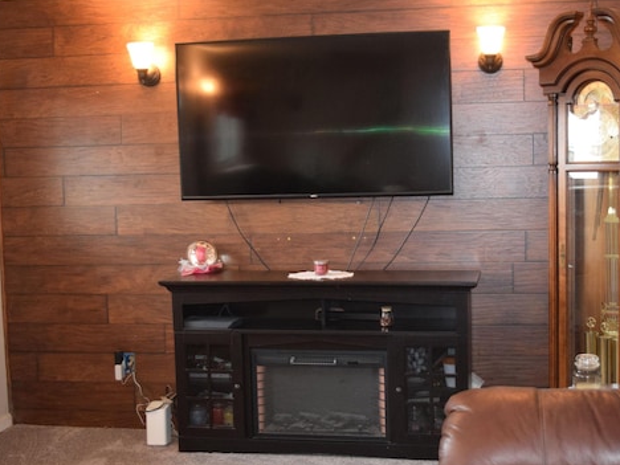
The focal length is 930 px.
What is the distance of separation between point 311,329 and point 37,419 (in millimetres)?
1712

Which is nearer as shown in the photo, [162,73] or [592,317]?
[592,317]

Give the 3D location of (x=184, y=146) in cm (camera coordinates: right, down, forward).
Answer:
(-62, -43, 461)

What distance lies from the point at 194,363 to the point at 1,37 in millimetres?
1977

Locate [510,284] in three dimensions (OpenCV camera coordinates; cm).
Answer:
(98, 25, 447)

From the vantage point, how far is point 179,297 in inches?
173

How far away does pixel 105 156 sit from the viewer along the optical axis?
15.8 ft

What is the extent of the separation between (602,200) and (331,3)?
64.0 inches

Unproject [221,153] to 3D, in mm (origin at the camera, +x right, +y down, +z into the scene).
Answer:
(-432, -391, 4575)

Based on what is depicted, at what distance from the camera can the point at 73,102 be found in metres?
4.81

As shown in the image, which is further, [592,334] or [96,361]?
[96,361]

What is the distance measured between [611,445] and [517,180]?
2058 mm

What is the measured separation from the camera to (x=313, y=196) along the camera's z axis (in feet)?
14.8

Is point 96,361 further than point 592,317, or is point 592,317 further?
point 96,361

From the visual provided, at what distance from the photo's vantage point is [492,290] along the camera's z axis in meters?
4.48

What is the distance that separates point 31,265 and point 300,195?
1526mm

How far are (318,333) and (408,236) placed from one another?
2.22ft

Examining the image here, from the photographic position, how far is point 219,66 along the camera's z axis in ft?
14.8

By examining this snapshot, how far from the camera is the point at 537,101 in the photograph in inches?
172

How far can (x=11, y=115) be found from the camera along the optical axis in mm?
4891

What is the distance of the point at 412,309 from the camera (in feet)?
14.9
